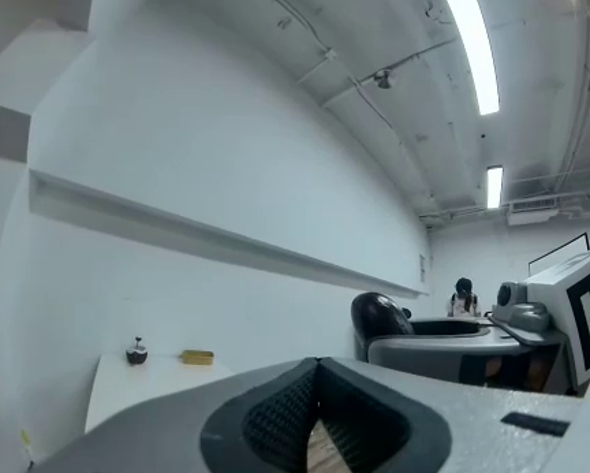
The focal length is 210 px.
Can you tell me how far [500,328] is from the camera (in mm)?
98

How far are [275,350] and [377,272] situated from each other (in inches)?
59.49

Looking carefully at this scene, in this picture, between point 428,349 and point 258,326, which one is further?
point 258,326

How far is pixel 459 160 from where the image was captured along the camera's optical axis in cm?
254.1

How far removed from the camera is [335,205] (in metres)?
1.910

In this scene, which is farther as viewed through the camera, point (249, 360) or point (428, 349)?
point (249, 360)

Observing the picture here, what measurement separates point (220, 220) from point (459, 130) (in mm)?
3028

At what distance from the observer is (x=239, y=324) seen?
125.3 cm

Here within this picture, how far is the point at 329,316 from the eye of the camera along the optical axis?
72.26 inches

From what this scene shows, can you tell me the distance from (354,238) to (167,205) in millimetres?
1658

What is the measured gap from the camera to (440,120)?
6.827 feet

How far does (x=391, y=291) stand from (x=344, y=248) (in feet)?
4.853

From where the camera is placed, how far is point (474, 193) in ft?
9.882

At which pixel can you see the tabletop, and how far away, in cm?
(168,387), 62.8 cm

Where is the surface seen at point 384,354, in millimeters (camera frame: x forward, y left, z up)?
(108, -55, -73)

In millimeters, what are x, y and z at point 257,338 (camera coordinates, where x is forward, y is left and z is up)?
(1316, 269, -696)

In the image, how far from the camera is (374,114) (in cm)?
209.4
